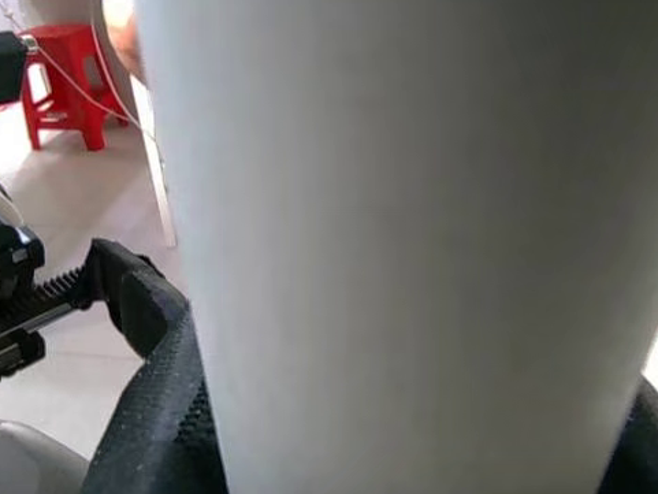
| 3D distance between the spot at pixel 439,156 and the leg at 430,245 | 0.3 inches |
| depth of the spot at pixel 158,294 | 6.8 inches |
| camera depth of the spot at pixel 132,407 | 2.6 inches |
| estimated 3D distance, the spot at pixel 326,247 to the spot at pixel 312,88 | 0.5 inches |
| depth reading for the spot at pixel 32,435 | 13.4 inches |
| the leg at 430,245 camera distance | 1.8 inches |
